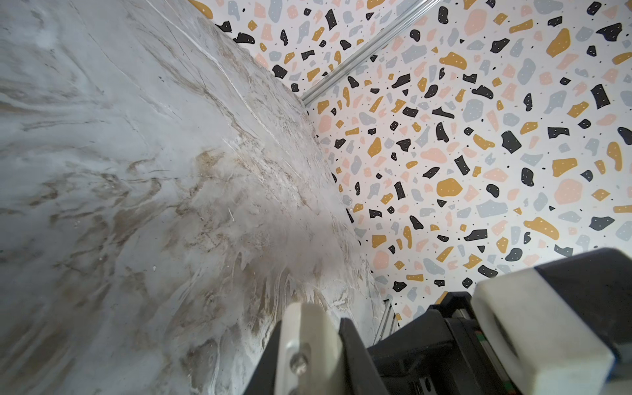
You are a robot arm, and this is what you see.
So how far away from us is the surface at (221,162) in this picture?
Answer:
about 31.0 centimeters
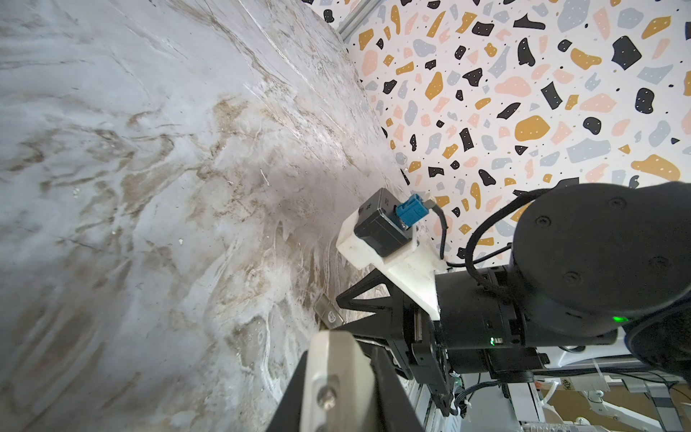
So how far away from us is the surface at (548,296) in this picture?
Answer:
about 11.0 centimeters
